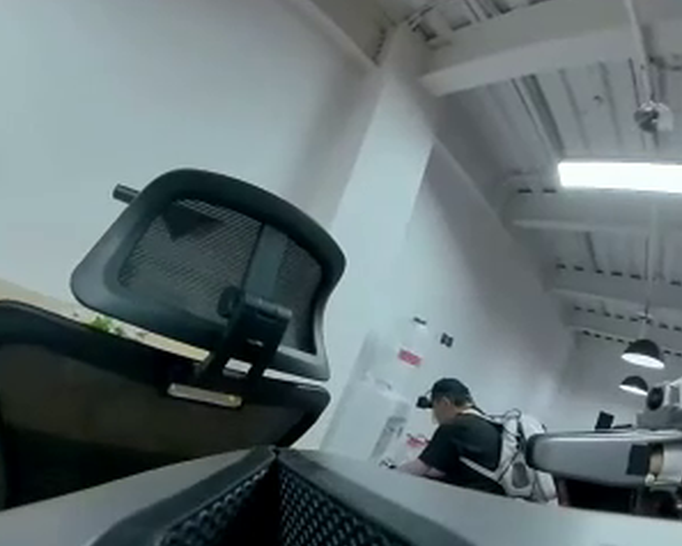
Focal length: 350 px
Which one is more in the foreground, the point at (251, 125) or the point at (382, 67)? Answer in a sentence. Of the point at (251, 125) and the point at (382, 67), the shallower in depth is the point at (251, 125).
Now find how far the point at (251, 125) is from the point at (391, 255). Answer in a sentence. Measured in 3D, the distance from the point at (391, 255) to the point at (251, 125) is 1.03 m.
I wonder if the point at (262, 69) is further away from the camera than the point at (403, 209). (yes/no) no
